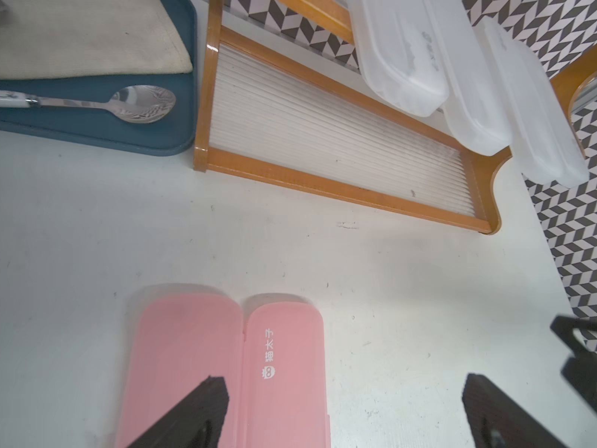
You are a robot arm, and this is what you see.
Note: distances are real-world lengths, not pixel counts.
Say how far pixel (337, 388) is from pixel (370, 398).
Answer: 4 centimeters.
Distance from camera: which is greater, pixel (189, 336) or pixel (233, 80)?
Answer: Pixel (233, 80).
Quick one: depth of pixel (370, 398)?
Answer: 26 centimeters.
Say which is more distant from the camera: pixel (281, 110) or pixel (337, 388).
Answer: Pixel (281, 110).
Tell me the distance between pixel (281, 110) and pixel (189, 336).
Answer: 27 centimeters.
I'd like the distance from the camera to pixel (491, 347).
Answer: 35 centimeters.
